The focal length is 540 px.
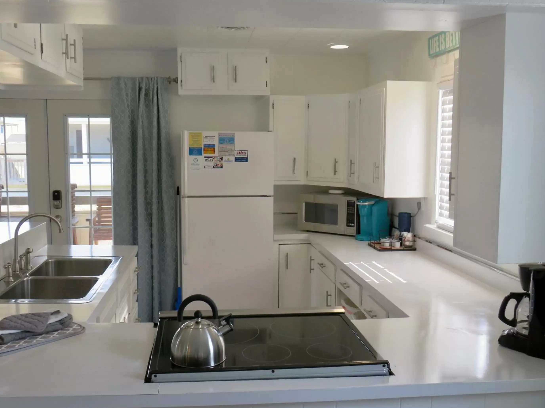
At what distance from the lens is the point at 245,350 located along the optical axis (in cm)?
172

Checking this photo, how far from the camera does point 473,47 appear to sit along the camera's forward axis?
65.7 inches

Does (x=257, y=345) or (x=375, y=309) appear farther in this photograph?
(x=375, y=309)

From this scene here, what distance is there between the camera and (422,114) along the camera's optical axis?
3556 millimetres

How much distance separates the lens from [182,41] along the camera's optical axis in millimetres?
4324

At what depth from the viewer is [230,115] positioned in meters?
4.91

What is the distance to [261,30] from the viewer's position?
387cm

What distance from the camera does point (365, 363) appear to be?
61.9 inches

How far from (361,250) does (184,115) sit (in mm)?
2110

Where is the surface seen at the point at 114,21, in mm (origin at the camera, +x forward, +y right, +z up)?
(1565, -456, 530)

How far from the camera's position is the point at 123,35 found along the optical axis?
4.09 meters

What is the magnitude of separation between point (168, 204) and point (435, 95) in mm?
2400

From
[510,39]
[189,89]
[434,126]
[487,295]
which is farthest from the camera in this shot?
[189,89]

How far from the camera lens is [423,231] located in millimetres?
3668

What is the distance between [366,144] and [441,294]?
161 cm

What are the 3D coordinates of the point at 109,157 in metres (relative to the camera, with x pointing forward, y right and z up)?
(4.86, -1.47, 0.42)

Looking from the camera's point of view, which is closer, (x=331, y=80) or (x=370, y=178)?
(x=370, y=178)

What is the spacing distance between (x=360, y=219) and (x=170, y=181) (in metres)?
1.67

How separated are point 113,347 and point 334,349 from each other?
28.3 inches

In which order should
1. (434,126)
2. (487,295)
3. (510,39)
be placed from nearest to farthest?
(510,39), (487,295), (434,126)

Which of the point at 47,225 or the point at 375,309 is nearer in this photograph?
the point at 375,309

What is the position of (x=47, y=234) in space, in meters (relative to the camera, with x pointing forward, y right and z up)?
(4.73, -1.97, -0.27)

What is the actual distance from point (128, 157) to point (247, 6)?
342 centimetres
